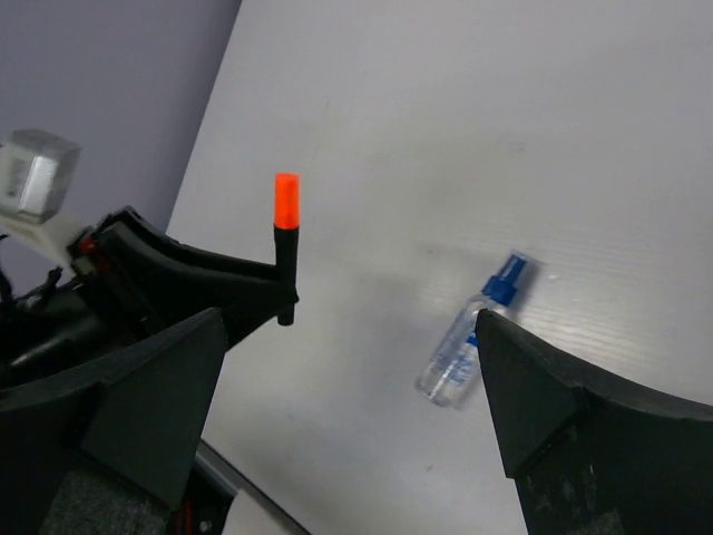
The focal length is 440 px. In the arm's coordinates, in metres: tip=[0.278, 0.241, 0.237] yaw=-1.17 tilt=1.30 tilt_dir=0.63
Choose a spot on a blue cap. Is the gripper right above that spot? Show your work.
Blue cap: pixel (498, 289)
Where the gripper would land: (553, 372)
Gap right in the image ~ -0.024 m
Gap up in the image ~ 0.060 m
Image right, in the arm's axes = (cos(yaw), sin(yaw)) = (cos(-1.17), sin(-1.17)) = (0.390, -0.921)
Image up, in the arm's axes = (-sin(yaw), cos(yaw)) = (0.921, 0.390)
Move = gap right * image right + gap up * image up = -0.024 * (0.390, -0.921) + 0.060 * (0.921, 0.390) = (0.046, 0.046) m
New position = tip + move = (0.278, 0.241) + (0.046, 0.046) = (0.324, 0.287) m
Distance to move = sqrt(0.046**2 + 0.046**2) = 0.065 m
Lined up (within 0.02 m)? 0.065 >= 0.02, so no
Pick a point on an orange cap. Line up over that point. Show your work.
Orange cap: pixel (285, 181)
Where the gripper would land: (553, 372)
Gap right in the image ~ -0.097 m
Gap up in the image ~ 0.112 m
Image right, in the arm's axes = (cos(yaw), sin(yaw)) = (cos(-1.17), sin(-1.17)) = (0.390, -0.921)
Image up, in the arm's axes = (-sin(yaw), cos(yaw)) = (0.921, 0.390)
Move = gap right * image right + gap up * image up = -0.097 * (0.390, -0.921) + 0.112 * (0.921, 0.390) = (0.065, 0.133) m
New position = tip + move = (0.278, 0.241) + (0.065, 0.133) = (0.343, 0.374) m
Distance to move = sqrt(0.065**2 + 0.133**2) = 0.148 m
Lined up already (within 0.02 m)? 0.148 >= 0.02, so no
